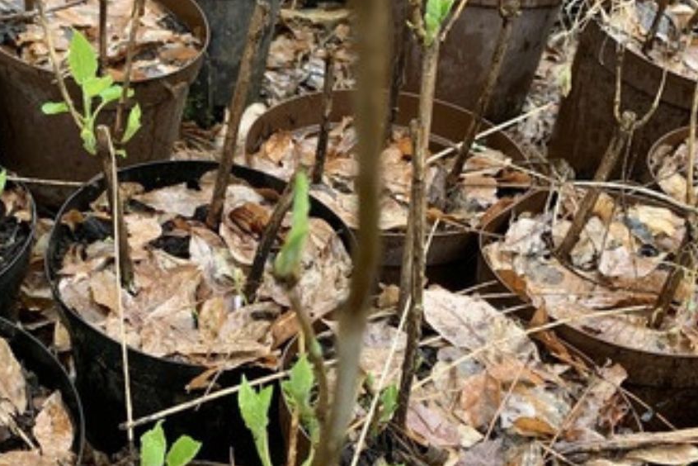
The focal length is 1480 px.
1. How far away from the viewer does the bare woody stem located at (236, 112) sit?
Estimated at 38.9 in.
